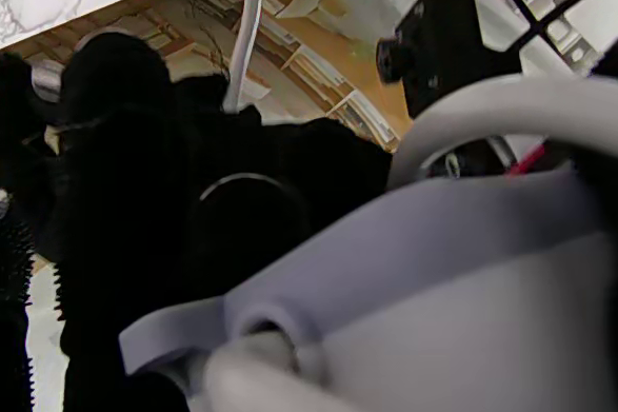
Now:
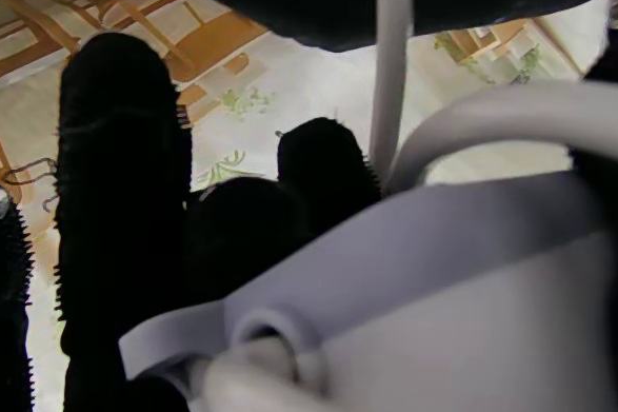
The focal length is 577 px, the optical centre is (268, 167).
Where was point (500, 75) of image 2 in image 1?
hidden
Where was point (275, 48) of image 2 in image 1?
hidden
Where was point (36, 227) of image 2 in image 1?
out of view
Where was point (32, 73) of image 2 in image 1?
out of view
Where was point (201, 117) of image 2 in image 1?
hidden
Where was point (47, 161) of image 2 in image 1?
out of view
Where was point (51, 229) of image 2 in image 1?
out of view
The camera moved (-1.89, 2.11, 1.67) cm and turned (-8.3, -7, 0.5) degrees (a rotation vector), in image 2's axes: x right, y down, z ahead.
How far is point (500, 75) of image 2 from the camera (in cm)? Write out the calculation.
Match in image 1: hidden, so can't triangulate
Estimated depth ≈ 91.8 cm
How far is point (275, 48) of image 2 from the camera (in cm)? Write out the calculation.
Match in image 1: hidden, so can't triangulate
Estimated depth ≈ 78.8 cm
